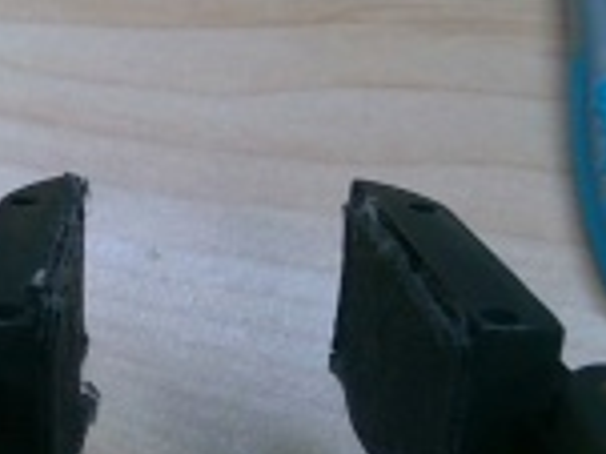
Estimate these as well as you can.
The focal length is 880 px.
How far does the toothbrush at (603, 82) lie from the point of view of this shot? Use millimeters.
approx. 158 millimeters

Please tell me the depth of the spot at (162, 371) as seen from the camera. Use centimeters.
approx. 13.4 centimeters

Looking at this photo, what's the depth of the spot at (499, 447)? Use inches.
approx. 3.0 inches

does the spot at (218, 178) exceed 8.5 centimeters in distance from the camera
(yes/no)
yes

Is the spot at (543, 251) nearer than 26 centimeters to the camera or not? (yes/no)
yes

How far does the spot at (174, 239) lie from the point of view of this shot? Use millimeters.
approx. 146 millimeters

